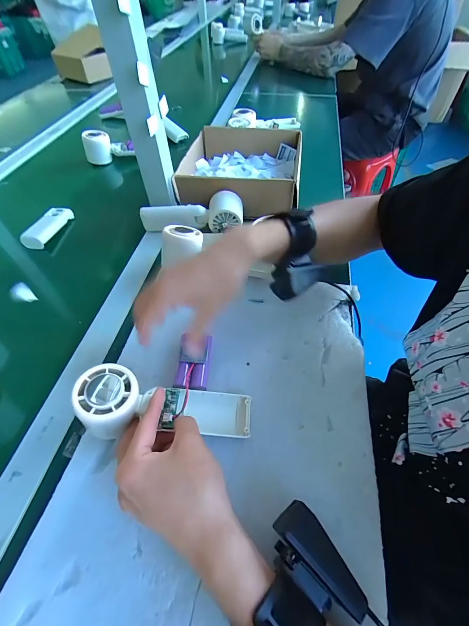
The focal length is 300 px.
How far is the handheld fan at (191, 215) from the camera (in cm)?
47.7
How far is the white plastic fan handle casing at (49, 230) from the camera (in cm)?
52.1
